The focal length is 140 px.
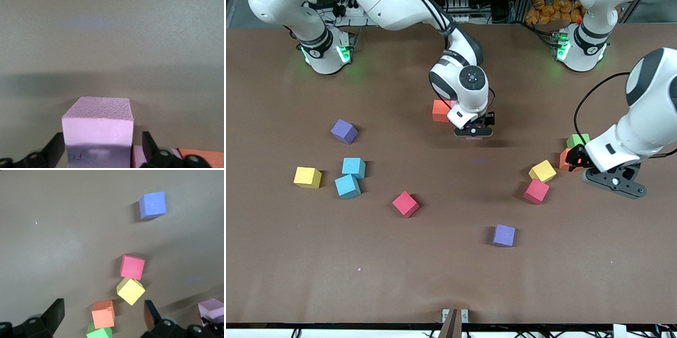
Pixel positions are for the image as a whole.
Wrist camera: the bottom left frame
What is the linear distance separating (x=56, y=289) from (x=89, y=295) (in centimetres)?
11.7

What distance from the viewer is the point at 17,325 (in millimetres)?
476

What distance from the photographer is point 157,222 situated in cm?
44.1

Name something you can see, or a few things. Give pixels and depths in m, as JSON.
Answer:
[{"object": "orange foam cube", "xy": [103, 313], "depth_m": 0.408}]

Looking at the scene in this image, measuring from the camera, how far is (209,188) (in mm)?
430

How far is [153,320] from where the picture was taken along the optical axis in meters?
0.117

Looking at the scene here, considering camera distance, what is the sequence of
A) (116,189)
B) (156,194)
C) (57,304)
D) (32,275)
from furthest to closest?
1. (32,275)
2. (116,189)
3. (156,194)
4. (57,304)

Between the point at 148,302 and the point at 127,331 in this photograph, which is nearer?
the point at 148,302

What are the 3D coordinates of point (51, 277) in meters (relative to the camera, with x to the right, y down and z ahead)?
(-0.208, 0.073, 0.458)

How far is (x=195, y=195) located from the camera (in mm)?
432

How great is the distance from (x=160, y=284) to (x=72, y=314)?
32.5 cm

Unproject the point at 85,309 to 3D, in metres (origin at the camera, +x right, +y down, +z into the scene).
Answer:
(-0.096, 0.187, 0.472)

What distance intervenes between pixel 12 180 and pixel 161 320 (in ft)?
1.814

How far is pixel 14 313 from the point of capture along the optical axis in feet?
1.545

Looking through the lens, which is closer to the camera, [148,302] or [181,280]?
[148,302]

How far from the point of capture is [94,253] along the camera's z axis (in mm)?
450

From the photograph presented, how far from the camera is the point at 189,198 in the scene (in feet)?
1.422

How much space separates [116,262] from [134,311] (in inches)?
7.32
